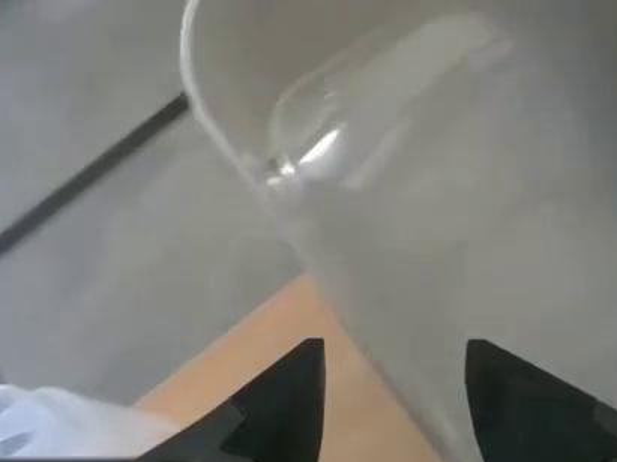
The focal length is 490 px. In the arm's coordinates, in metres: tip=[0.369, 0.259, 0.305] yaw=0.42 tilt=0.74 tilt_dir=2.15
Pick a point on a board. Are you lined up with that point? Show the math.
Board: at (379, 435)
Where the gripper would land if lowered vertically: (415, 416)
Offset right in the image ≈ -0.019 m
Offset up in the image ≈ -0.008 m
Image right, in the arm's axes = (cos(yaw), sin(yaw)) = (cos(0.42), sin(0.42)) = (0.913, 0.408)
Image up, in the arm's axes = (-sin(yaw), cos(yaw)) = (-0.408, 0.913)
Move = offset right · image right + offset up · image up = -0.019 · (0.913, 0.408) + (-0.008) · (-0.408, 0.913) = (-0.014, -0.015) m
Target = tip + move = (0.369, 0.259) + (-0.014, -0.015) = (0.355, 0.244) m
Length of the move = √((-0.014)² + (-0.015)²) = 0.021 m
Lined up (within 0.02 m)? 0.021 ≥ 0.02, so no
